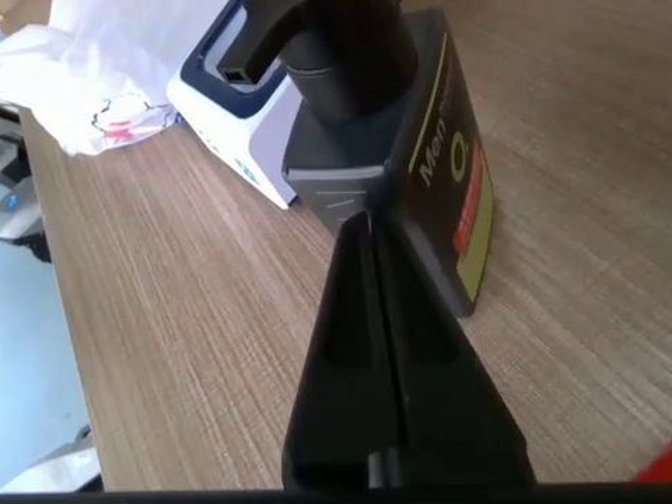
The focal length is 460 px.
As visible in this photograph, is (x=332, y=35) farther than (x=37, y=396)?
No

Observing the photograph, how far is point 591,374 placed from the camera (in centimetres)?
16.0

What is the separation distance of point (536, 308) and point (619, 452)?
0.054m

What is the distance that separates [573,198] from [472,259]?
0.214ft

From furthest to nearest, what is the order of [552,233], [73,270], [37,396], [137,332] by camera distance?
1. [37,396]
2. [73,270]
3. [137,332]
4. [552,233]

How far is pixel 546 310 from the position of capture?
176 millimetres

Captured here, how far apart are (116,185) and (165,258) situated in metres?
0.102

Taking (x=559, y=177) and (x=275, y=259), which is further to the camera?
(x=275, y=259)

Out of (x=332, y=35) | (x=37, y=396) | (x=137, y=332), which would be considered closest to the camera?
(x=332, y=35)

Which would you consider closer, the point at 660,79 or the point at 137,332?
the point at 660,79

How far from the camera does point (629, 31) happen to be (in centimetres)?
21.9

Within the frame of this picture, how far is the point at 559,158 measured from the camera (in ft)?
0.670

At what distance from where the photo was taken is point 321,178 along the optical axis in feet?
0.375

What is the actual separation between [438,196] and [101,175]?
0.319 metres

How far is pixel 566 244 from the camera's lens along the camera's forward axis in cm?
18.5

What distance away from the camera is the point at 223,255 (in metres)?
0.262

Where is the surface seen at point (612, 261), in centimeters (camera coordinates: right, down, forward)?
(10.5, 0.3, 17.5)

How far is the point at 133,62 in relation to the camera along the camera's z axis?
253mm

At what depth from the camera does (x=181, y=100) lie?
0.843 ft

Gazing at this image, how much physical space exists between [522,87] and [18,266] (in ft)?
6.323

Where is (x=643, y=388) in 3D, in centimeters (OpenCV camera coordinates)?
(10.2, 4.5, 15.2)

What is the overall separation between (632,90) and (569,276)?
0.312ft

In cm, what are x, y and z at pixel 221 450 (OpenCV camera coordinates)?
(-5.2, 9.0, 20.8)
